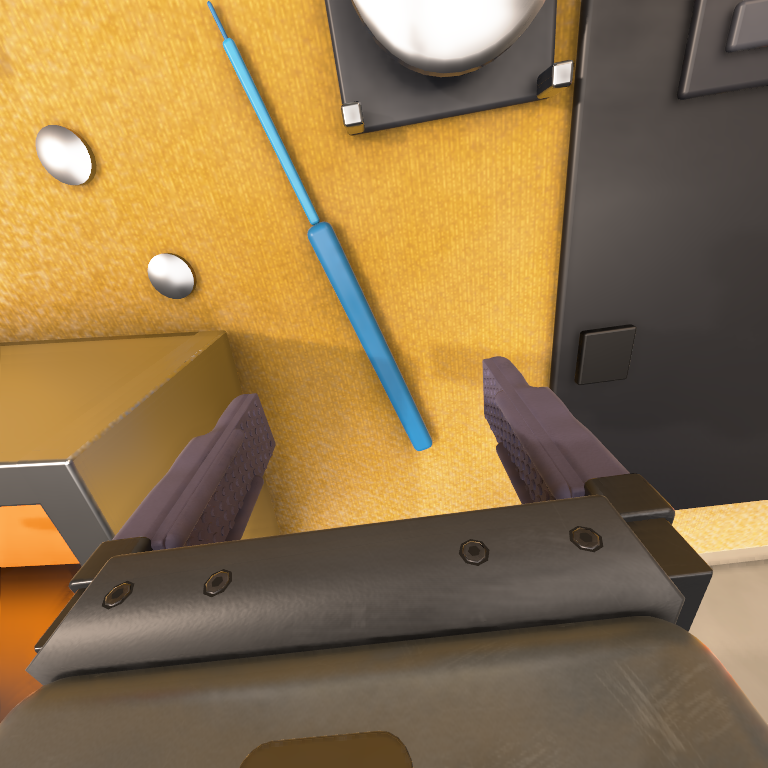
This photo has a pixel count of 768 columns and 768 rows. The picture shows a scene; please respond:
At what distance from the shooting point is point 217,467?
0.353ft

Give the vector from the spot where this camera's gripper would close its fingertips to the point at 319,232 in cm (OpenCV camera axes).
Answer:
(-3.3, -9.7, 5.1)

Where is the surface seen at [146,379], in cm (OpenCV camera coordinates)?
(-11.7, -0.2, 17.3)

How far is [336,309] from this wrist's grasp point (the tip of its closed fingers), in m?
0.107

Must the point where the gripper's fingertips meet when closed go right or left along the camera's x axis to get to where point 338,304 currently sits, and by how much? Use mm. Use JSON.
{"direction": "left", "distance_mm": 26}

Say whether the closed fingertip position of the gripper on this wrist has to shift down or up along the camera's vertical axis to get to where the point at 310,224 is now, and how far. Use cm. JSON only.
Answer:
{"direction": "up", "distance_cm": 10.6}

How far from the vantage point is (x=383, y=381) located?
9.84 inches

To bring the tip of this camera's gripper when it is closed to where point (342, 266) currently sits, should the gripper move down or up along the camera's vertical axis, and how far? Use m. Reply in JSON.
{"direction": "up", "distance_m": 0.080}

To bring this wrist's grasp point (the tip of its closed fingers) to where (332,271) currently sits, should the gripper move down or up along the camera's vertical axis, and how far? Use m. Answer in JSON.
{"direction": "up", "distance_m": 0.078}

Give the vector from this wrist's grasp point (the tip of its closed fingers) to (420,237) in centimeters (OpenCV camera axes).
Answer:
(2.7, -10.0, 6.5)

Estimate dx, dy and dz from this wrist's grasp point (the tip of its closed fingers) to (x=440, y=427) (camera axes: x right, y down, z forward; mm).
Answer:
(50, 26, 129)

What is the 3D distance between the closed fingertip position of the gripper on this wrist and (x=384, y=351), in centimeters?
9.2

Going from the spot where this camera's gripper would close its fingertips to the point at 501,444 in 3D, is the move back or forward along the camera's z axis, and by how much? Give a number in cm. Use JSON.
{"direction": "back", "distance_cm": 2.4}

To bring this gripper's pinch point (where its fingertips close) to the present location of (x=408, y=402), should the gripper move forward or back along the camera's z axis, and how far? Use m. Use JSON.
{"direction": "forward", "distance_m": 0.105}

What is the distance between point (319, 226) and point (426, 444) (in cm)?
17.1

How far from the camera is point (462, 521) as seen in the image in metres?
0.063

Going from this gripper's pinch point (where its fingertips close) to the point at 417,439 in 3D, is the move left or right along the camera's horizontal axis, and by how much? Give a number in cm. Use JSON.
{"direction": "right", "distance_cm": 3.1}

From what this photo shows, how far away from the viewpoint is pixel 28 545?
278 millimetres
